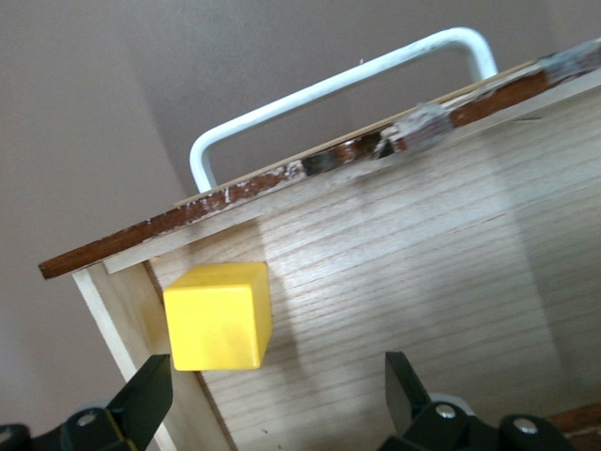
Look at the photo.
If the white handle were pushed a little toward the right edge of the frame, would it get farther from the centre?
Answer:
yes
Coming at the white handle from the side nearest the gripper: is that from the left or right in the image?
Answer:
left
